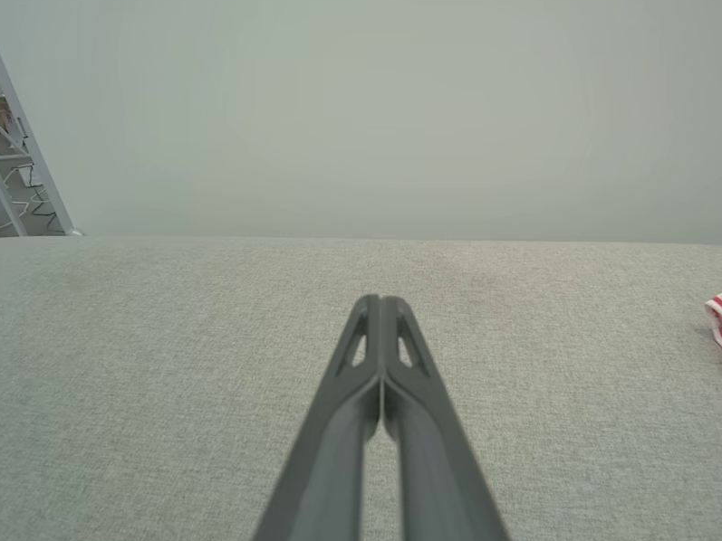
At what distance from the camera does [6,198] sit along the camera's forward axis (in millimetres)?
1361

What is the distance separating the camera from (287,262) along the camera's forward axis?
0.436 metres

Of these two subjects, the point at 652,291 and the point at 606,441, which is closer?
the point at 606,441

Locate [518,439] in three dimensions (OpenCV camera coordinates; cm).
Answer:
(8.6, 9.3, 24.2)

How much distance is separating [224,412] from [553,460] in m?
0.188

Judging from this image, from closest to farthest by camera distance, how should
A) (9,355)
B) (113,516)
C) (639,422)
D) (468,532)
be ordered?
(468,532) → (113,516) → (639,422) → (9,355)

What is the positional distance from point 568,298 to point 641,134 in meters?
0.333

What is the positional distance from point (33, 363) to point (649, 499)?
39.7 cm

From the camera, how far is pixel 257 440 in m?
0.253

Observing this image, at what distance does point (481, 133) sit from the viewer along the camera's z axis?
58.6 cm

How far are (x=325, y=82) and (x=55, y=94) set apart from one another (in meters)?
0.454

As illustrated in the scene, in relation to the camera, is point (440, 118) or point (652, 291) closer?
point (652, 291)

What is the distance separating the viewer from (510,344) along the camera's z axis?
1.013ft

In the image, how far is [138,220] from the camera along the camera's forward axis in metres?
0.797

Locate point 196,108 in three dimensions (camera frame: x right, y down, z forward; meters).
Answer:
(-0.245, -0.241, 0.656)

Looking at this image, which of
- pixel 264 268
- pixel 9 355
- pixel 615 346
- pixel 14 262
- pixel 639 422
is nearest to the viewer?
pixel 639 422

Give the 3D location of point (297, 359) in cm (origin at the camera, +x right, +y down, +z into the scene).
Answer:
(-4.4, 6.2, 30.7)

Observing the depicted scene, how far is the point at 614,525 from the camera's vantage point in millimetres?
201

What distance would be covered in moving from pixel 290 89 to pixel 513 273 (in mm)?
406

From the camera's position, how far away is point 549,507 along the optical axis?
21.0cm

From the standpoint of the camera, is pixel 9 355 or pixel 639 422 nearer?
pixel 639 422

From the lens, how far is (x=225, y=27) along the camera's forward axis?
58.5cm

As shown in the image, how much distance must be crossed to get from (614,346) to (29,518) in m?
0.360
